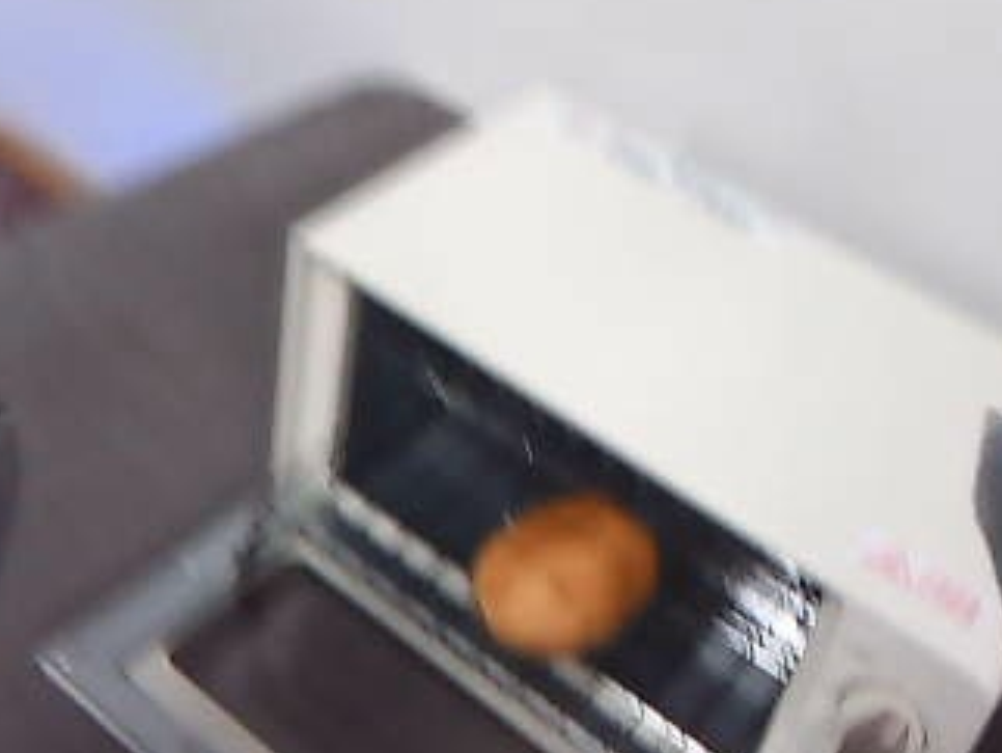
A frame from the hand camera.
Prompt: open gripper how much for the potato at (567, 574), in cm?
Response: Probably around 8.4 centimetres.

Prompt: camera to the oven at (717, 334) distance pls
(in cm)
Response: It's roughly 65.2 centimetres from the lens.

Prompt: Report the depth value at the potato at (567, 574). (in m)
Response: The camera is 0.606 metres from the potato at (567, 574).

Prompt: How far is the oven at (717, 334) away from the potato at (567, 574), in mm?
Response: Around 130 millimetres, point to point.

